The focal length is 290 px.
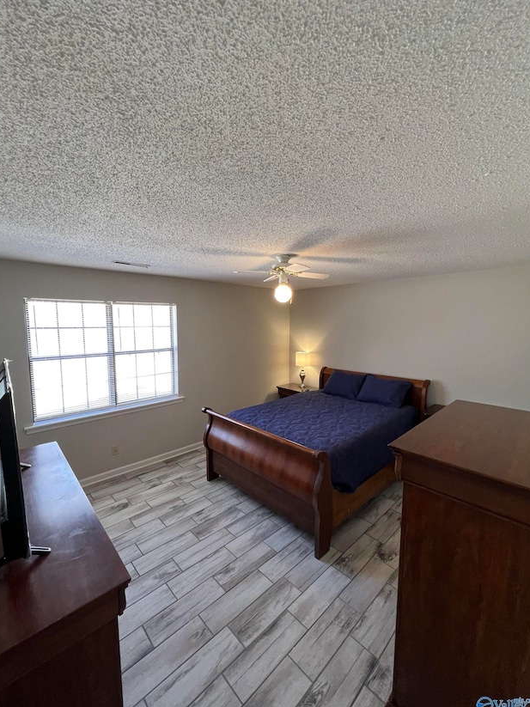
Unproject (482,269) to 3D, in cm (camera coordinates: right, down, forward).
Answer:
(241, -94, 320)

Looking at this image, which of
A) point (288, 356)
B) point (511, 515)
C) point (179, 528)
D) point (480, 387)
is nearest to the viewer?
point (511, 515)

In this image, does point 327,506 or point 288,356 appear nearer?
point 327,506

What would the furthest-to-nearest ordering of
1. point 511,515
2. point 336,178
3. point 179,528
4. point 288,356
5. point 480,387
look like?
1. point 288,356
2. point 480,387
3. point 179,528
4. point 336,178
5. point 511,515

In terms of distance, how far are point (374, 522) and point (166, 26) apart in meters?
3.13

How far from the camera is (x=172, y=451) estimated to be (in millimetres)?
3780

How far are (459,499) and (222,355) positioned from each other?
3571mm

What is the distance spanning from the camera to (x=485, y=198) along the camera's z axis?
135 cm

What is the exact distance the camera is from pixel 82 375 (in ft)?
10.4

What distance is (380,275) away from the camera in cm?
358

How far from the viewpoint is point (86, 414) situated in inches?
123

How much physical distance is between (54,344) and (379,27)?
3.44 m

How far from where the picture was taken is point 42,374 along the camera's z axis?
2.90 m

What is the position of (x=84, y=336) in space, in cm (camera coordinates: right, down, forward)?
(-198, -19, 315)

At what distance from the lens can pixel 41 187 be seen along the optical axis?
122cm

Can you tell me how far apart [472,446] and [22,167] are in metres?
1.94

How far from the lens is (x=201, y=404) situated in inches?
161

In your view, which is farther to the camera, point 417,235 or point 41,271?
point 41,271

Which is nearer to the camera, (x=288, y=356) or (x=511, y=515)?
(x=511, y=515)

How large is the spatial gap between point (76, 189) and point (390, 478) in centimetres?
342

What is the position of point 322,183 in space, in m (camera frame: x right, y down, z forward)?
(0.24, -0.71, 1.20)

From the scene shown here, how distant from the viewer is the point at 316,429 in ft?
9.43

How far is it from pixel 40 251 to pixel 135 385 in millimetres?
1778
